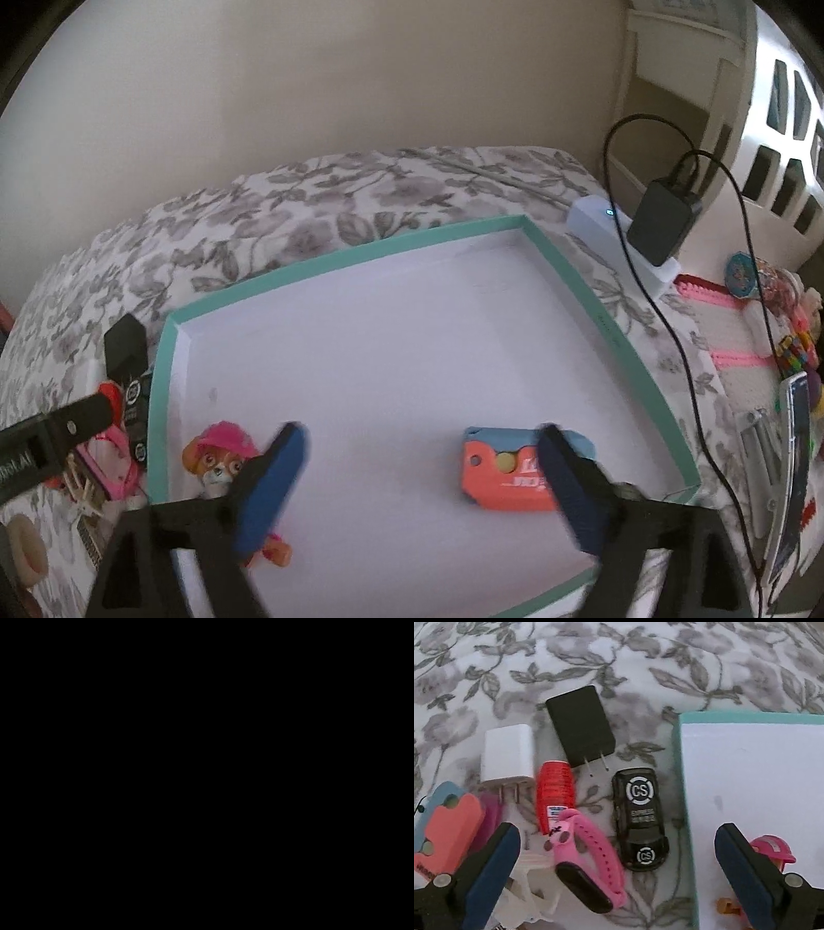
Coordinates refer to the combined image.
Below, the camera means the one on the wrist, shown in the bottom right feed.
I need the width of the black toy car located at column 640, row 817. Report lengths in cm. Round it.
3 cm
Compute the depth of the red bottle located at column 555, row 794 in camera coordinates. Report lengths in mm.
171 mm
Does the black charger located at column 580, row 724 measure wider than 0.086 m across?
No
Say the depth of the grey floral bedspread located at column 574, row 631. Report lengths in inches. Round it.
11 in
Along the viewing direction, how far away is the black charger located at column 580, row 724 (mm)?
188 mm
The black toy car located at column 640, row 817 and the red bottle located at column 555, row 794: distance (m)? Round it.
0.06 m
